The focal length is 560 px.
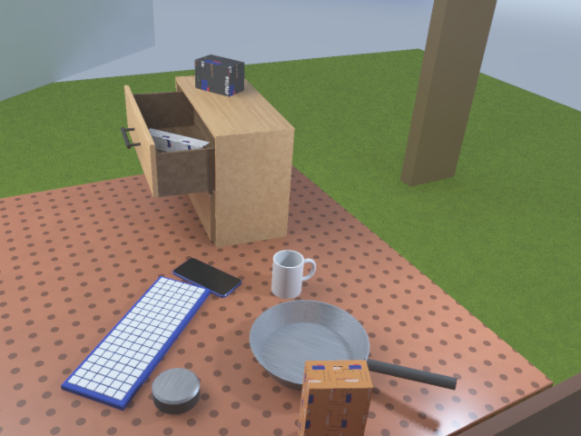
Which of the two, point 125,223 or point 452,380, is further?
point 125,223

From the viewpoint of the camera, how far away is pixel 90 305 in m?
1.216

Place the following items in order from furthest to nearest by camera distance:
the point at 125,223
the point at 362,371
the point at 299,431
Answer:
the point at 125,223 > the point at 299,431 > the point at 362,371

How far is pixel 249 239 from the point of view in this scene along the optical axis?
146.4cm

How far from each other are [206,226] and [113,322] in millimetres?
381

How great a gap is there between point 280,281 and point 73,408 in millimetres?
495

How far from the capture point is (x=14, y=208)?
153.6 centimetres

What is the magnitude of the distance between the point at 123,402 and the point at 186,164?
1.831ft

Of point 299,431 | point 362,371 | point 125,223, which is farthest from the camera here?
point 125,223

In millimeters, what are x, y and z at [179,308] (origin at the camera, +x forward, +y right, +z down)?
(1202, -241, 196)

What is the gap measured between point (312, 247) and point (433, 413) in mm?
562

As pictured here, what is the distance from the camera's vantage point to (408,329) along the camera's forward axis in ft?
4.003

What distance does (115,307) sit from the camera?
1216 millimetres

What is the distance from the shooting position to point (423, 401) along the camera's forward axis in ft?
3.449

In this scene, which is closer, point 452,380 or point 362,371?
point 362,371

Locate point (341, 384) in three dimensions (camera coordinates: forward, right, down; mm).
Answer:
(850, 78, 254)

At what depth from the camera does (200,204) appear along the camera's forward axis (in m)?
1.500

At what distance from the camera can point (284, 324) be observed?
1.197 m

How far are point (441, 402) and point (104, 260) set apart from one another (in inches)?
33.01

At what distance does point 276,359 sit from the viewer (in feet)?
3.646

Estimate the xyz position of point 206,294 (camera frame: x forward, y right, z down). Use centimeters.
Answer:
(125.5, -19.0, 17.3)

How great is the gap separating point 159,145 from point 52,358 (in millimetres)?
665
